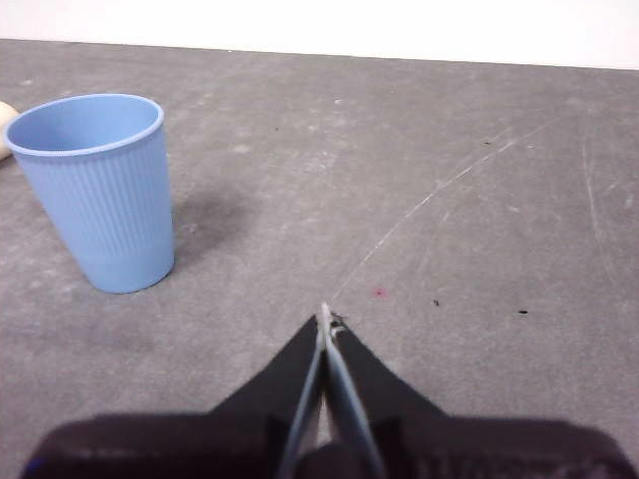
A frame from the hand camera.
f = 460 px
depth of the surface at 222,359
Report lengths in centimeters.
26.0 centimetres

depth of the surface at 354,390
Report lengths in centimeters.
8.7 centimetres

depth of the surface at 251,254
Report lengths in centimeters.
33.3 centimetres

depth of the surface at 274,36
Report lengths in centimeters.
70.2 centimetres

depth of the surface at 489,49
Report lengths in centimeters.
66.2 centimetres

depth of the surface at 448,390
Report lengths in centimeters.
24.2 centimetres

